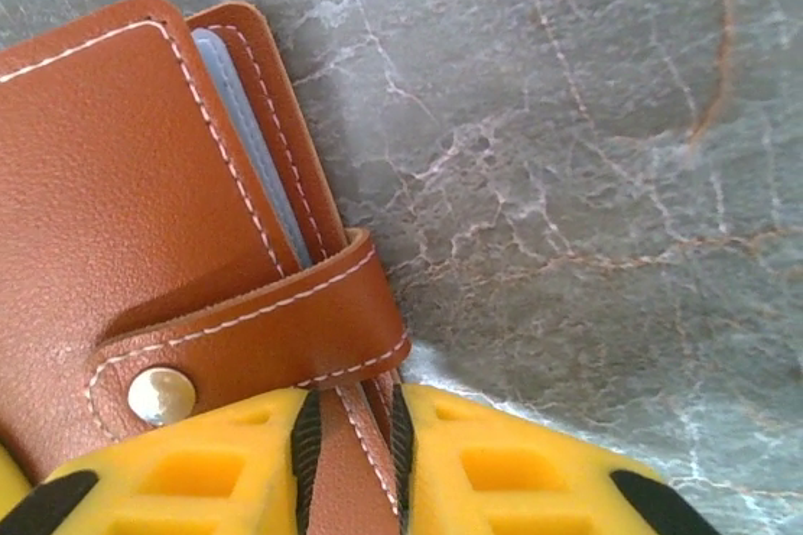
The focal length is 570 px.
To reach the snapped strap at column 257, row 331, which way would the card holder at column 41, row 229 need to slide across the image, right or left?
right
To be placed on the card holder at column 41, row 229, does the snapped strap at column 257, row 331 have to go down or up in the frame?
up
